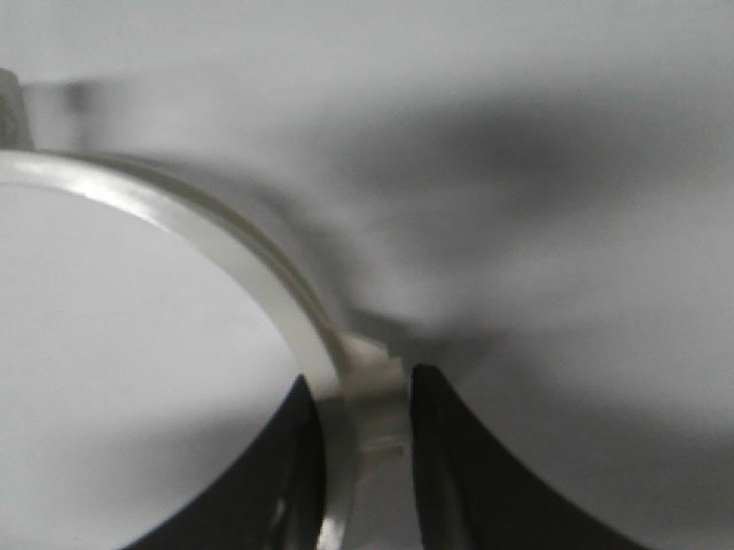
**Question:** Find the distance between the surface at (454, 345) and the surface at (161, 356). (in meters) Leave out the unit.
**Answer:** 0.069

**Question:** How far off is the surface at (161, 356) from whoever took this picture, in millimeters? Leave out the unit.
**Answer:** 134

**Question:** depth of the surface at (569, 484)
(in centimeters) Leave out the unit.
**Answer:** 13.5

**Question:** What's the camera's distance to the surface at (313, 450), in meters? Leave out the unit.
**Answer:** 0.083

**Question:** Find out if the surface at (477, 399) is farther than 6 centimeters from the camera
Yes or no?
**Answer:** yes

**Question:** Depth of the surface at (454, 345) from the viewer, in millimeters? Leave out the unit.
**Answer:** 132

